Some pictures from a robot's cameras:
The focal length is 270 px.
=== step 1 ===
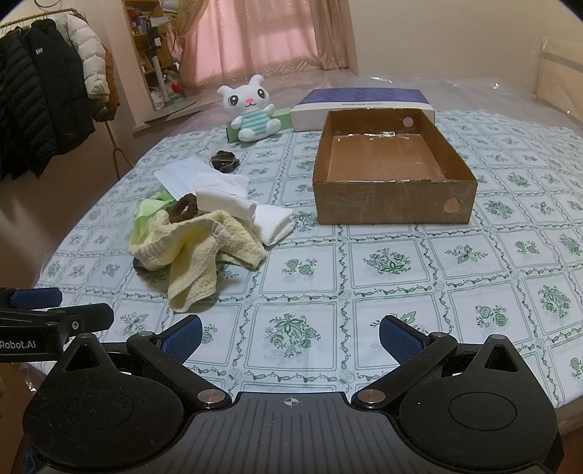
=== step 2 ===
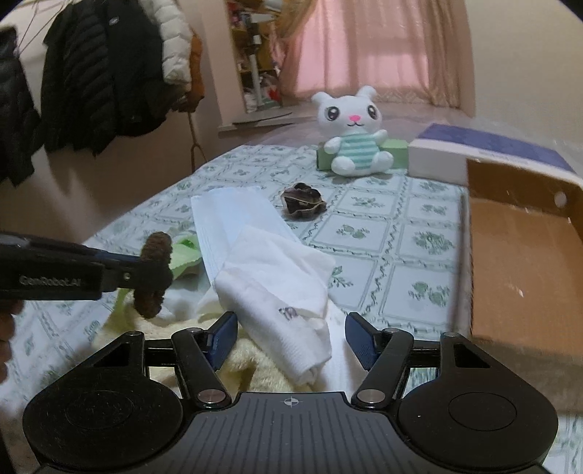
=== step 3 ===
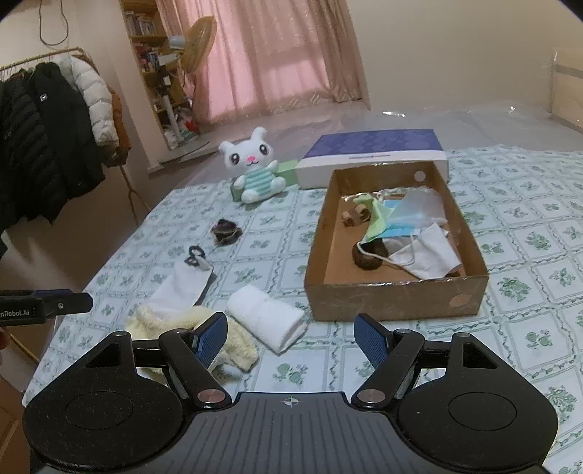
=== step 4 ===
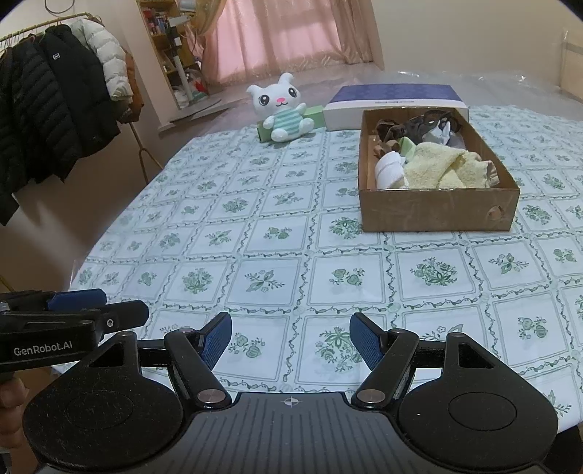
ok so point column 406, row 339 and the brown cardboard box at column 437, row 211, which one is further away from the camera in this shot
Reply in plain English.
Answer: The brown cardboard box at column 437, row 211, it's more distant.
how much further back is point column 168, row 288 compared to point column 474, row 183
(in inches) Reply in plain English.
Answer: 2.8 in.
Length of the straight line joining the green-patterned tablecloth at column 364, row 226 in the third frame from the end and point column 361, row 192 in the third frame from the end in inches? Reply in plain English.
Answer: Best guess: 4.3 in.
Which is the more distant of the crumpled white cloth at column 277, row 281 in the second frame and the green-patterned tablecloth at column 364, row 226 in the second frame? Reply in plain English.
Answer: The farther one is the green-patterned tablecloth.
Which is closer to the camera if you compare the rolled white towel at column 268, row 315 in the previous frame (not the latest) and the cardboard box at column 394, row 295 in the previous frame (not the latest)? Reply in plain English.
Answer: That would be the cardboard box.
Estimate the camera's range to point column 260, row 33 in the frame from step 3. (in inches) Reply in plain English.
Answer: 63.4 in, roughly.
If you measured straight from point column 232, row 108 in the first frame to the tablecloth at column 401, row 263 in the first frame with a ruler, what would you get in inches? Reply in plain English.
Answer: Roughly 21.8 in.
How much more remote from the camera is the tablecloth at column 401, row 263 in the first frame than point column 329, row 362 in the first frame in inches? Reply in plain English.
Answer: Approximately 2.5 in.
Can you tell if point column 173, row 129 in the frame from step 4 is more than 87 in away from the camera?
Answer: no
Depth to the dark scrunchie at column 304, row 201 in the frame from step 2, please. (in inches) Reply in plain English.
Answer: 13.8 in or so.
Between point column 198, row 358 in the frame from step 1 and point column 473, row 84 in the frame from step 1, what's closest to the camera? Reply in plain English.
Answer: Point column 198, row 358 in the frame from step 1, I think.
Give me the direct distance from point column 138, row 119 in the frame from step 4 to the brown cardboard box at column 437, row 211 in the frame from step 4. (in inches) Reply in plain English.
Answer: Approximately 55.5 in.
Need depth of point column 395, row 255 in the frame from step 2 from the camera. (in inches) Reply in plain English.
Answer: It's 11.0 in away.
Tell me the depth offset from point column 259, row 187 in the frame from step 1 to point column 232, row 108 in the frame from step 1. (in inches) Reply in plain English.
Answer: Something like 5.3 in.
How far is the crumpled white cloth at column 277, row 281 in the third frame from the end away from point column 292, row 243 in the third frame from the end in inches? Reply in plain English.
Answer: Roughly 1.6 in.
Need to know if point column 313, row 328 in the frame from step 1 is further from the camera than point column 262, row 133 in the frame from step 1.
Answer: no
